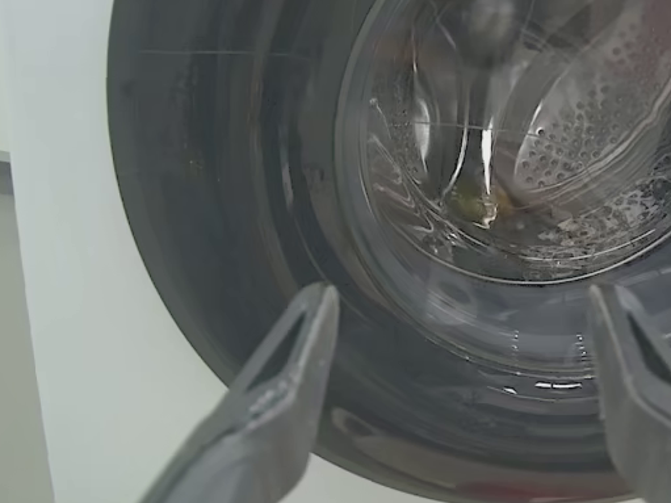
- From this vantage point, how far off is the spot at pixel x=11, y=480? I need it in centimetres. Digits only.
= 67.0
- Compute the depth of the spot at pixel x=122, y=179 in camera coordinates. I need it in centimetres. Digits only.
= 33.4
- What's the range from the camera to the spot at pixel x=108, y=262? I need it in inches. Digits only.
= 15.2
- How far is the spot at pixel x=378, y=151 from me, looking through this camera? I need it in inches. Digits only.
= 14.5
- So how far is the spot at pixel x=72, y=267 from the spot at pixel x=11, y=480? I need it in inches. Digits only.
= 15.3
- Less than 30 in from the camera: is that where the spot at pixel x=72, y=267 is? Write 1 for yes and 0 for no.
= 1
